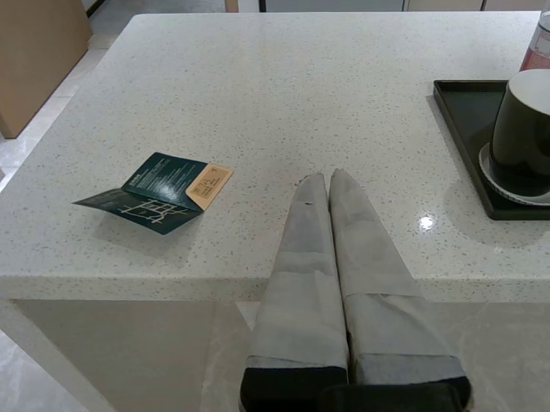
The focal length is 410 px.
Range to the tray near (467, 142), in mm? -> approx. 465 millimetres
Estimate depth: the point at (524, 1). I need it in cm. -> approx. 184.8 centimetres
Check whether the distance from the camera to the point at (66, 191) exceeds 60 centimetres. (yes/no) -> no
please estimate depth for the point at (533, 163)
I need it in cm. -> approx. 36.1 centimetres
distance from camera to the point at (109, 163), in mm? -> approx. 470 millimetres
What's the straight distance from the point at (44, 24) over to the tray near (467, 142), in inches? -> approx. 100.6 inches
